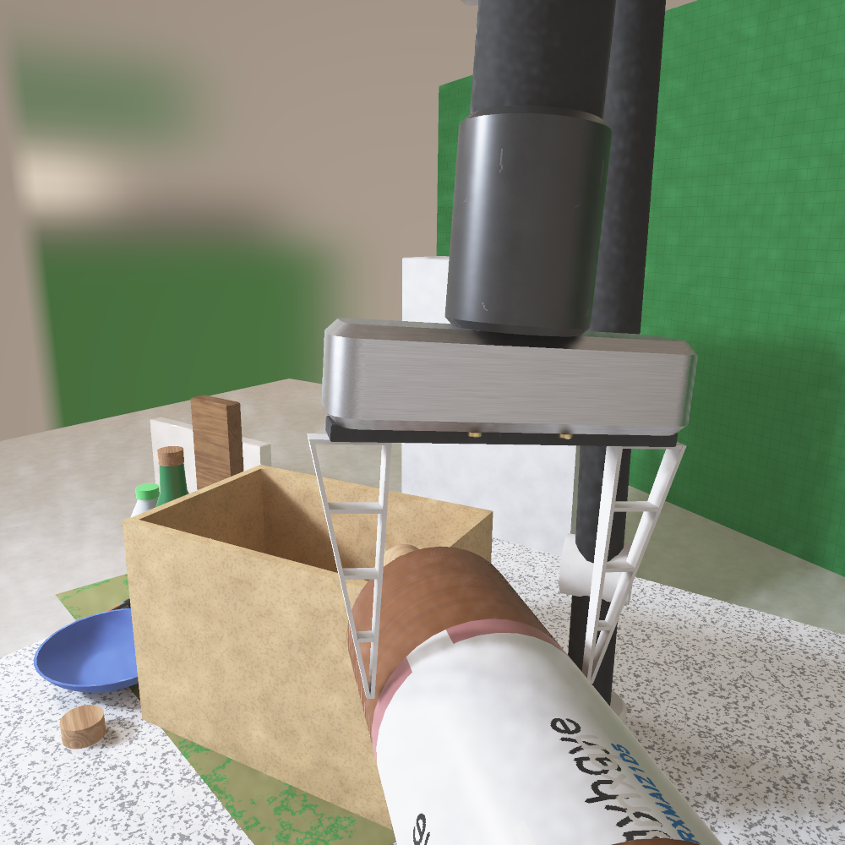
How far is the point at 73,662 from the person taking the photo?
0.840m

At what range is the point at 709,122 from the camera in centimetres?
349.1

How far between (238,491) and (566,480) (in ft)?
5.114

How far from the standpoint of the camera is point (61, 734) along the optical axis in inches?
28.22

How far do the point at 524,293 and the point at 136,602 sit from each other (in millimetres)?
613

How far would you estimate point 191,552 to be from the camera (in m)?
0.661

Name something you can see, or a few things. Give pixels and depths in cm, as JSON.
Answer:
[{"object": "bottle", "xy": [498, 721], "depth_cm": 22.5}]

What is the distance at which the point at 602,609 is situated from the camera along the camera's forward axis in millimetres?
685

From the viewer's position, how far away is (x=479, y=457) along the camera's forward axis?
2407mm

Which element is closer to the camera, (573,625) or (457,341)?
(457,341)

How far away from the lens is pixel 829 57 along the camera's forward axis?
2953mm

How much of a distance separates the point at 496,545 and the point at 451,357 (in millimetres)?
972

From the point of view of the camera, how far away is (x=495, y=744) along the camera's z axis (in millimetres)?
216

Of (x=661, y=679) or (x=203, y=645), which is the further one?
(x=661, y=679)

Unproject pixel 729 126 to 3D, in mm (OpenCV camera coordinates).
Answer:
(1430, -1379, 3396)

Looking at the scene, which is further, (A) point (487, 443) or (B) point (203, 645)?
(B) point (203, 645)

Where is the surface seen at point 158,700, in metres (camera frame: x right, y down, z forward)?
(-0.266, 0.280, 0.735)

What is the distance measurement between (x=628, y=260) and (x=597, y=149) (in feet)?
1.167
